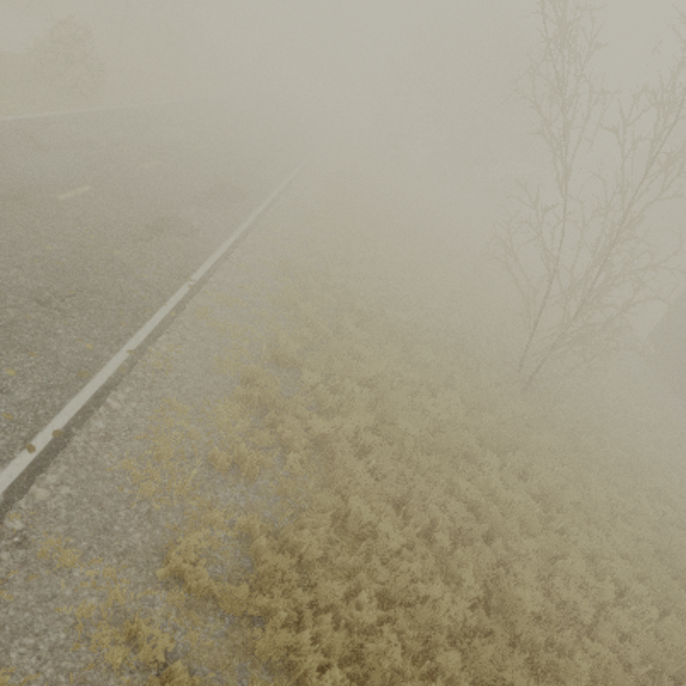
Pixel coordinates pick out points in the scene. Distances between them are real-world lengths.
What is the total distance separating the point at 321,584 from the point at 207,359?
5336 mm

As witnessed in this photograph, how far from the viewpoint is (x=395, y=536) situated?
28.7 ft

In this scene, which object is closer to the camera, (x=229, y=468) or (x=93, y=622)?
(x=93, y=622)

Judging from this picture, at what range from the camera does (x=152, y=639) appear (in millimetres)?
5934

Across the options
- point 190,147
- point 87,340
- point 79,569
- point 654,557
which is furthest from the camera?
point 190,147

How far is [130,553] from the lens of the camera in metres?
6.99

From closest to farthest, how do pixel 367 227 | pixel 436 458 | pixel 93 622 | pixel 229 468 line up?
pixel 93 622 → pixel 229 468 → pixel 436 458 → pixel 367 227

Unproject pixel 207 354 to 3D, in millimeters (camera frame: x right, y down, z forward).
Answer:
(-2687, 215, 11359)

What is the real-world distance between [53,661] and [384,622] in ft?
13.8

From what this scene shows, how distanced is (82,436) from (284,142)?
2895 cm

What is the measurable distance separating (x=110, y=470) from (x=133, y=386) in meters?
1.99

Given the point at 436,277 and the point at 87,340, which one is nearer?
the point at 87,340

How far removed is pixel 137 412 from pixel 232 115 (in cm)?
2867

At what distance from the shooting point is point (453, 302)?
73.7 ft

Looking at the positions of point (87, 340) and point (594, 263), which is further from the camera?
point (594, 263)

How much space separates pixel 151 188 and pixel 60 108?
21.8 feet

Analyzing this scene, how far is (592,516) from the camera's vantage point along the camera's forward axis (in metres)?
12.4

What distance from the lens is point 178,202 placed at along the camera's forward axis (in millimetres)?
17089

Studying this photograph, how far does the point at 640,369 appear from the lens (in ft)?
84.4
